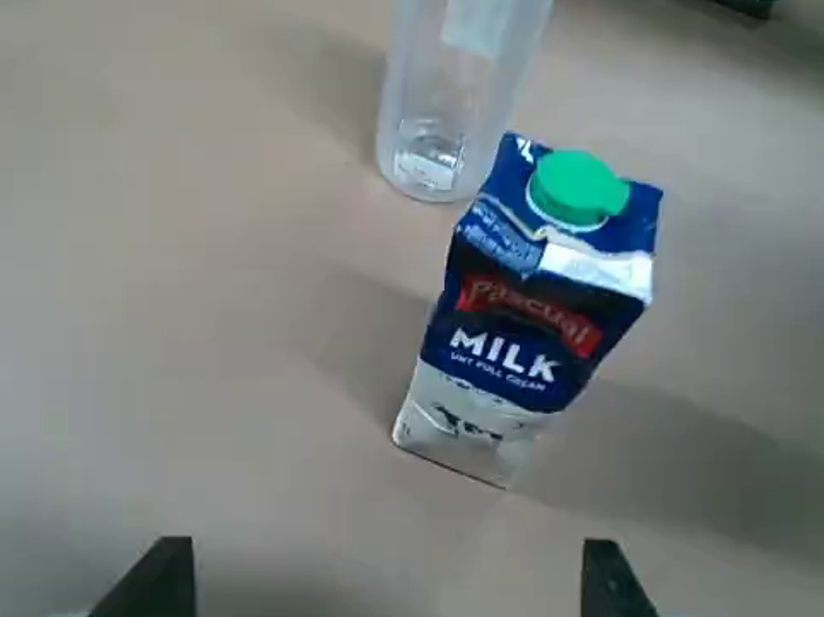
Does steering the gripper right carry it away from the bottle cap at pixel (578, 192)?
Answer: no
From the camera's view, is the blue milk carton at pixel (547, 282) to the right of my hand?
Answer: yes
